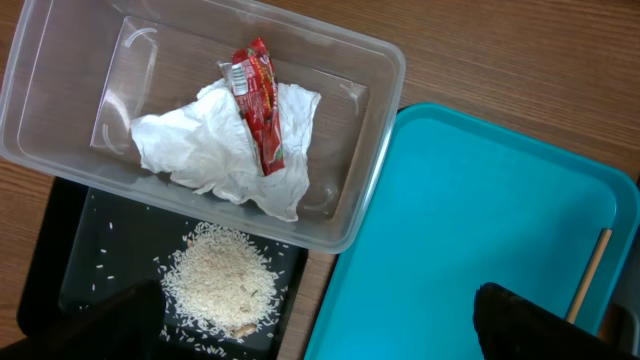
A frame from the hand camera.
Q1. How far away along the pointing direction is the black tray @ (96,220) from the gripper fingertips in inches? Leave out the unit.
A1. 9.3

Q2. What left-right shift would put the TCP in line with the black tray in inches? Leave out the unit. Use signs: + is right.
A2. -10.1

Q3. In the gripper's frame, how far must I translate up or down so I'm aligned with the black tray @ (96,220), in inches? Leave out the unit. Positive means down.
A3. 5.1

